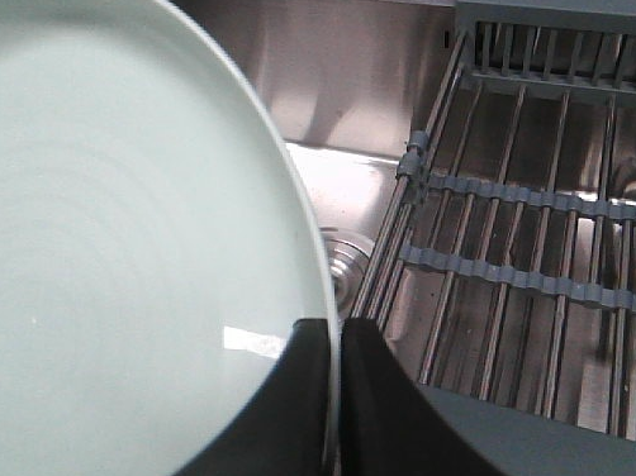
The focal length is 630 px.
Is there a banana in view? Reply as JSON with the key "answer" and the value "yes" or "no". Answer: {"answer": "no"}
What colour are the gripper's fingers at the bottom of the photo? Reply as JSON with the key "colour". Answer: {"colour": "black"}
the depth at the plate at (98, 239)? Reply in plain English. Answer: Roughly 16.6 centimetres.
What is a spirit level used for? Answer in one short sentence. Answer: It is used to check whether a surface is perfectly horizontal or vertical.
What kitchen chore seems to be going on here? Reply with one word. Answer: Dishwashing
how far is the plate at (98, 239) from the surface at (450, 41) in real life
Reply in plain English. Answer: I'd say 41.6 centimetres.
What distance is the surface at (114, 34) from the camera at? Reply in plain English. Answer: The camera is 16.4 centimetres from the surface at (114, 34).
